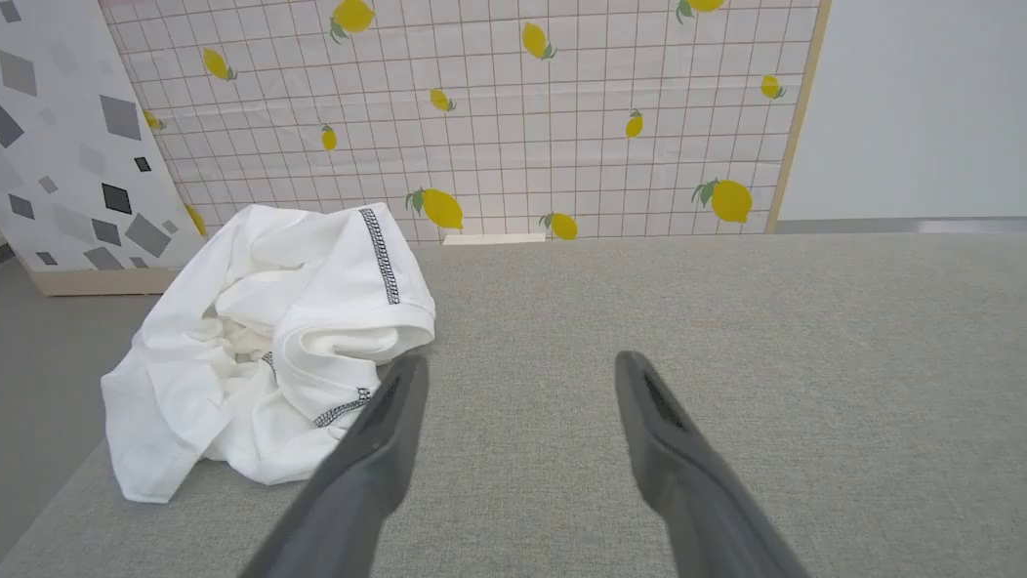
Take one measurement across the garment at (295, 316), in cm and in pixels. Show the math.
True span: about 22.6 cm
Endpoints: (131, 499), (389, 213)
Apparent span = sqrt((389 - 131)^2 + (499 - 213)^2) = 385 px
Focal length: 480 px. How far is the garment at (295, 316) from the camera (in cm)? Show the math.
Depth = focal length * true span / apparent span = 480 * 22.6 / 385 = 28.2 cm
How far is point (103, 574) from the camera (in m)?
0.246
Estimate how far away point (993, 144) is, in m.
0.956
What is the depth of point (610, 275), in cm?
42.2
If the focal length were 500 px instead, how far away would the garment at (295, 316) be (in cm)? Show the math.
Depth = focal length * true span / apparent span = 500 * 22.6 / 385 = 29.4 cm
